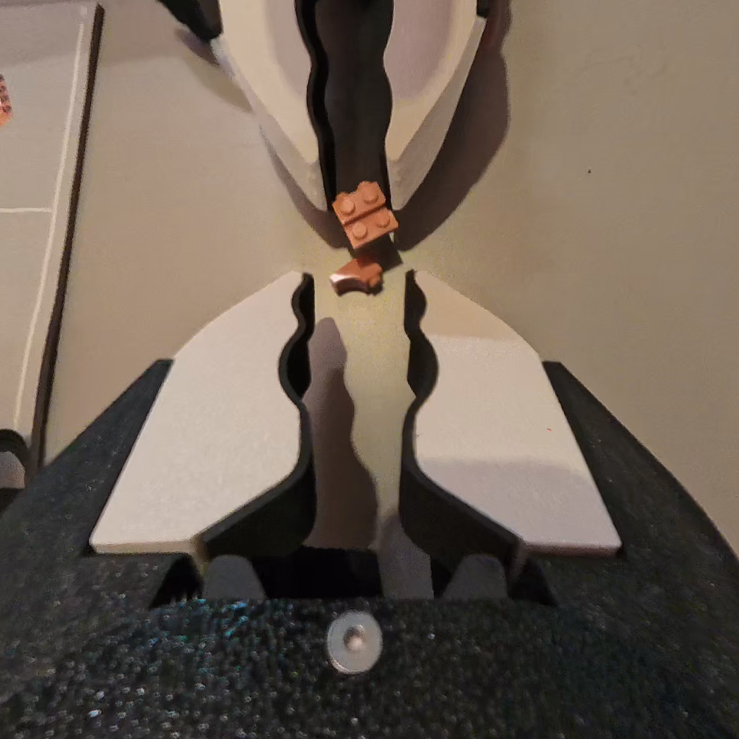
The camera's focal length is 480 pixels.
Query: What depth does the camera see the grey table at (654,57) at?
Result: approximately 171 mm
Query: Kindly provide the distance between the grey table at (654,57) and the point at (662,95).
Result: approximately 16 mm
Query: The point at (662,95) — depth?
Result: approximately 170 mm
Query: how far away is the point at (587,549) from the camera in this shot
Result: approximately 65 mm
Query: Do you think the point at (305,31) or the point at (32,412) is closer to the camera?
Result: the point at (305,31)
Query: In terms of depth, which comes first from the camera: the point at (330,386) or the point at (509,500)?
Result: the point at (509,500)
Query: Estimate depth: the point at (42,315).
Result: approximately 172 mm
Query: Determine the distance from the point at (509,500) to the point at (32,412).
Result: approximately 168 mm
